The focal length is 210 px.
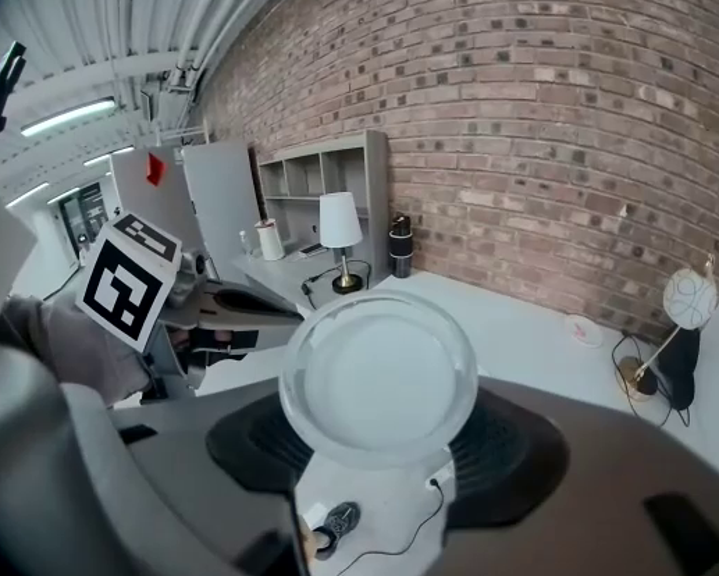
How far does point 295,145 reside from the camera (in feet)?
3.55

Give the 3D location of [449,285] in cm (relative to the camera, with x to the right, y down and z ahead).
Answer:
(35.4, -0.6, 77.9)

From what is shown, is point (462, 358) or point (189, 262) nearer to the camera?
point (462, 358)

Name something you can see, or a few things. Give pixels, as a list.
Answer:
- clear plastic cup [377, 377]

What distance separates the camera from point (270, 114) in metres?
1.11

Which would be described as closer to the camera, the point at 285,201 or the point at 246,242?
the point at 246,242

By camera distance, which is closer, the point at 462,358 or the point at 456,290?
the point at 462,358

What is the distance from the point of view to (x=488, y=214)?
1.982 ft

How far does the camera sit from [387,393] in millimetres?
65

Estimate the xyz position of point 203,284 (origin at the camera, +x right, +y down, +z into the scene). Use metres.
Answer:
(-0.152, -0.002, 0.185)

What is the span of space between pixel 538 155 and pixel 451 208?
1.118 ft

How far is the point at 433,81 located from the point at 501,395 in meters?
0.87

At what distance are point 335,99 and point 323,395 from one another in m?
1.14

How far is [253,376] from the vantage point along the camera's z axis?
541 mm

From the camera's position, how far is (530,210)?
0.50 metres

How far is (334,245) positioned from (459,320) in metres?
0.49

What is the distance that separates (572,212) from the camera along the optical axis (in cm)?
41.4

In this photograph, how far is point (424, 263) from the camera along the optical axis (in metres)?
0.88
